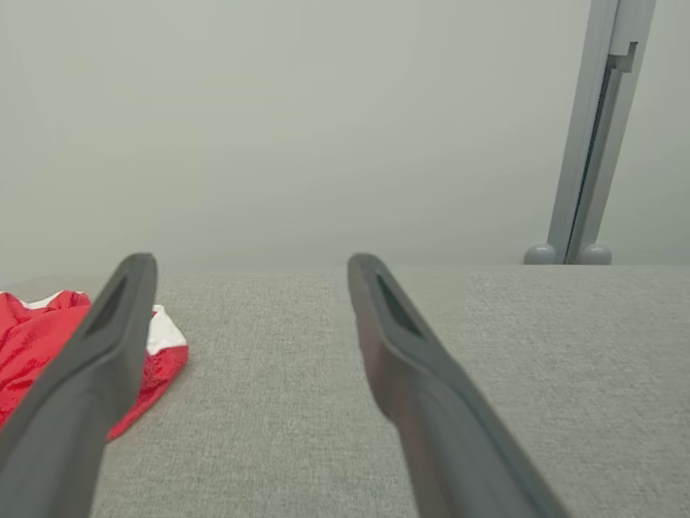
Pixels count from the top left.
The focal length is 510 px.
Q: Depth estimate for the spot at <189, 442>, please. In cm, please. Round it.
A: 26 centimeters
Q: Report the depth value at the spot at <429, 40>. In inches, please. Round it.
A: 24 inches
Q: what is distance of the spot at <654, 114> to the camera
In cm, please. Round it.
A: 66 centimeters
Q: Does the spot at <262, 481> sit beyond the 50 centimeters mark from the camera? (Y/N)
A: N
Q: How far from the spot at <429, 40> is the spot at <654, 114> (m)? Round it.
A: 0.29 meters
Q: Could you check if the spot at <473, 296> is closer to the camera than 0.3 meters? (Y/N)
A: N
